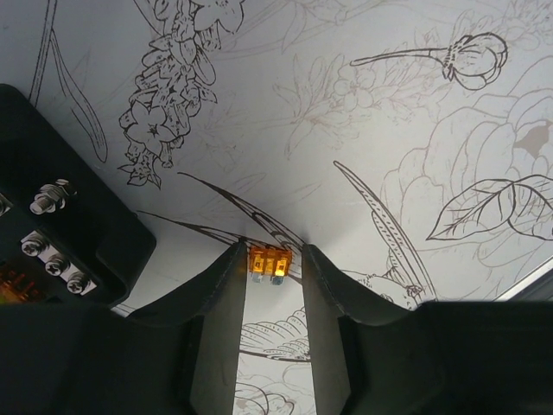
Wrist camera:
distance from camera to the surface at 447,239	15.2 cm.
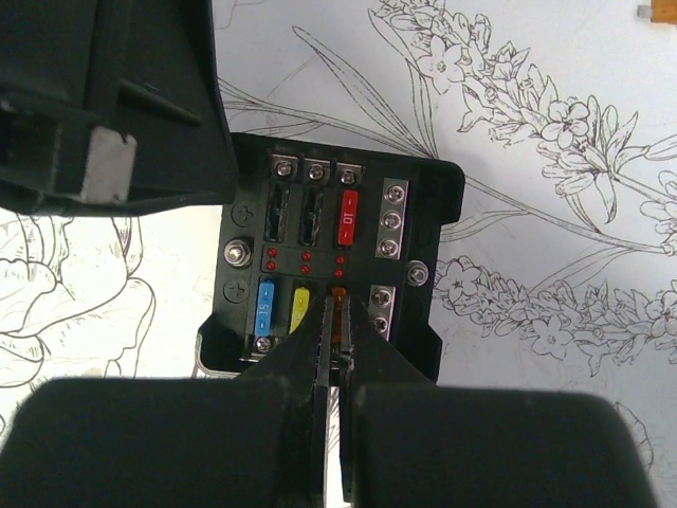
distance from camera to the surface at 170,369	17.9 cm.
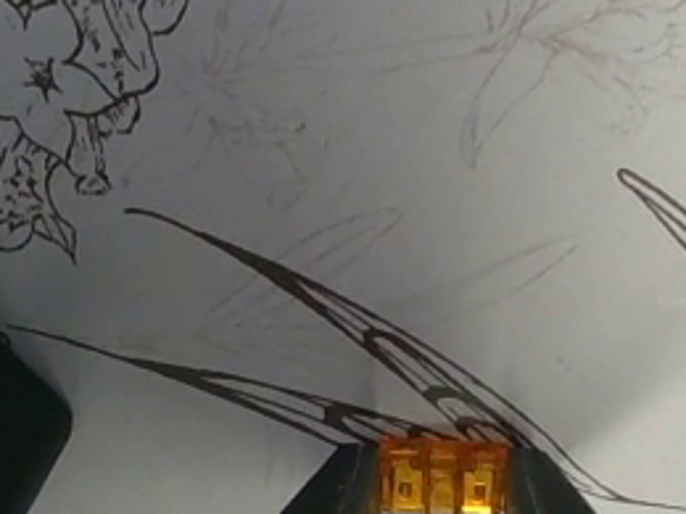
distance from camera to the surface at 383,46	12.5 cm.
